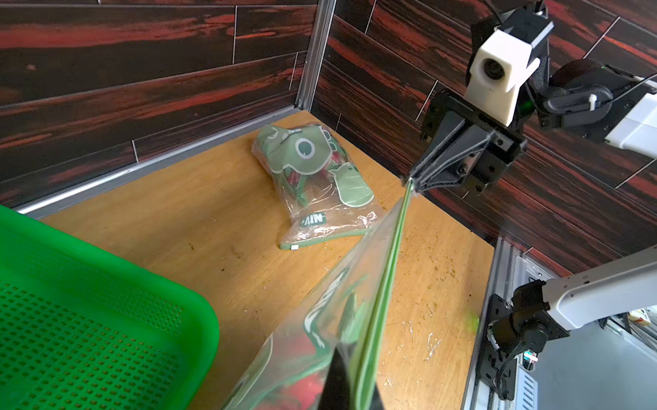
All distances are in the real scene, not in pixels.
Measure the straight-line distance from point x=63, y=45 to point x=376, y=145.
682mm
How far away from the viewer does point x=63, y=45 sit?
365mm
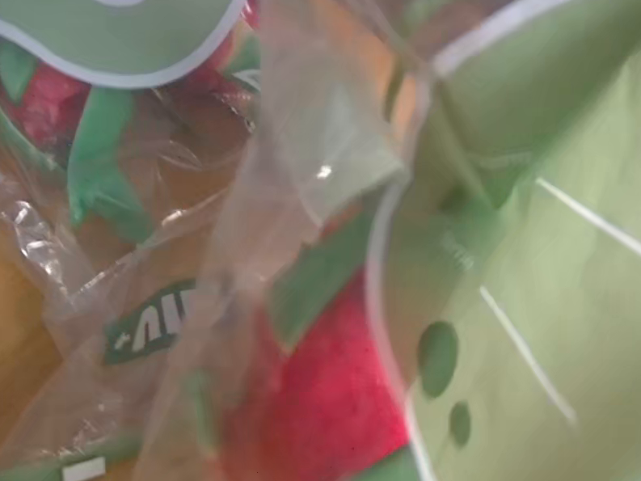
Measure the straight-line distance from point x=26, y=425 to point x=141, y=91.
133mm
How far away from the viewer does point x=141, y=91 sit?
250mm
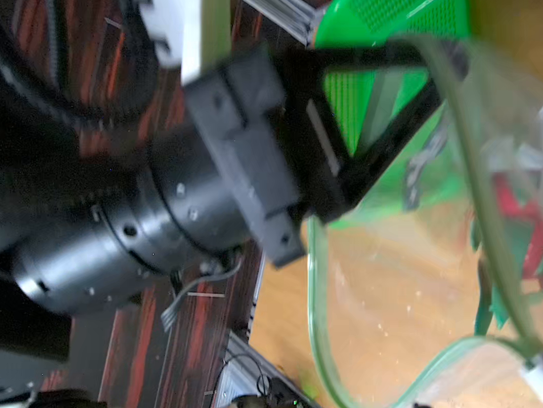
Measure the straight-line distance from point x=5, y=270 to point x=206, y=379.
795mm
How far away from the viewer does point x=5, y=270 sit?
162mm
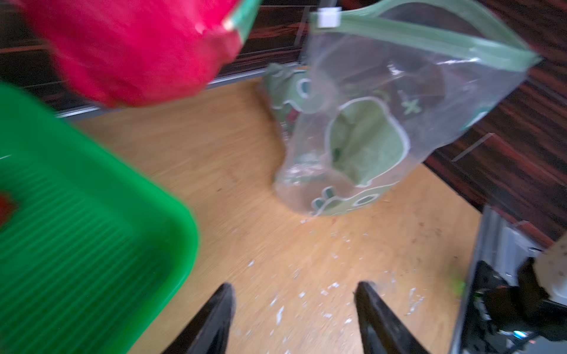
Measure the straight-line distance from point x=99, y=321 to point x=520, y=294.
605mm
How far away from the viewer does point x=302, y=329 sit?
285mm
